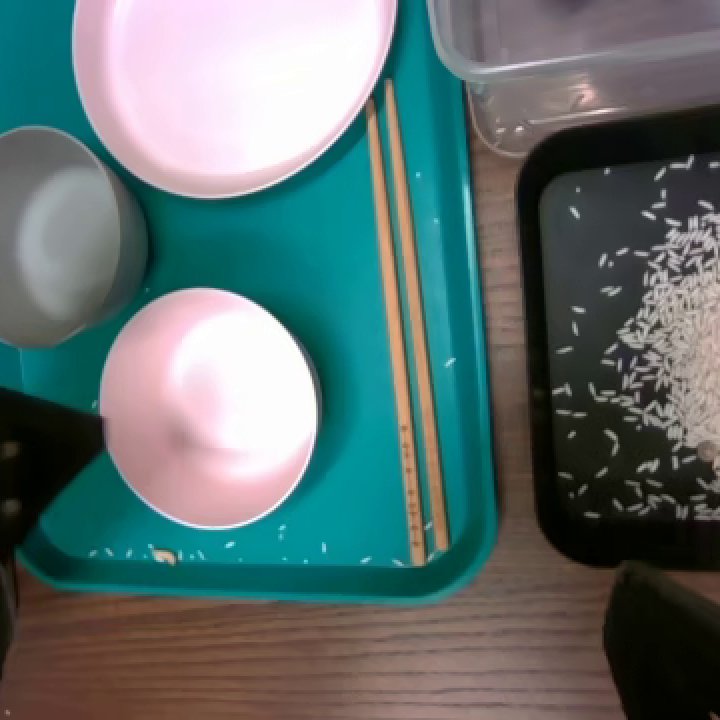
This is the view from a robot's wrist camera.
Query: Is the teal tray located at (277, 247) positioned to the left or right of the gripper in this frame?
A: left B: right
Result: A
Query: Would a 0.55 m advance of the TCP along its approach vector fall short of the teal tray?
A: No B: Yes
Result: A
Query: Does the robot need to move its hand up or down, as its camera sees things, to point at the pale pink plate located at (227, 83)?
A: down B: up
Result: B
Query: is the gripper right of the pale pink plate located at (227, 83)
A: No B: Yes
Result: B
